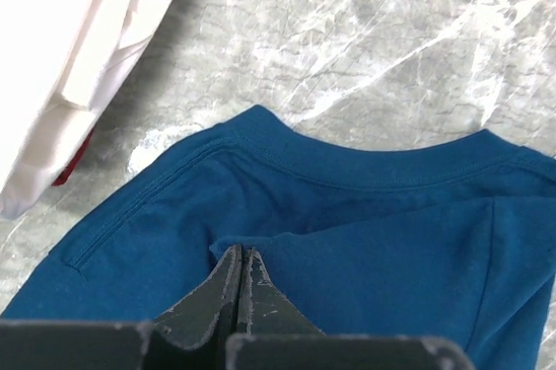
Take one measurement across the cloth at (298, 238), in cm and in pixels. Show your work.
Actual size ≈ 25.2 cm
Opposite edges: (118, 191), (548, 304)
Size in the image = √((548 − 118)² + (304 − 191)²) = 445 px
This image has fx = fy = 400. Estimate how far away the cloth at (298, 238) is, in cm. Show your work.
Distance from the camera = focal length × actual size ÷ size in the image = 400 × 25.2 ÷ 445 = 22.7 cm
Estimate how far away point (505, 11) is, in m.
0.242
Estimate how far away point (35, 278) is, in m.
0.222
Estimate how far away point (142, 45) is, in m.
0.186
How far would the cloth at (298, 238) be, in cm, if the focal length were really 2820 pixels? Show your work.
Distance from the camera = focal length × actual size ÷ size in the image = 2820 × 25.2 ÷ 445 = 159.7 cm
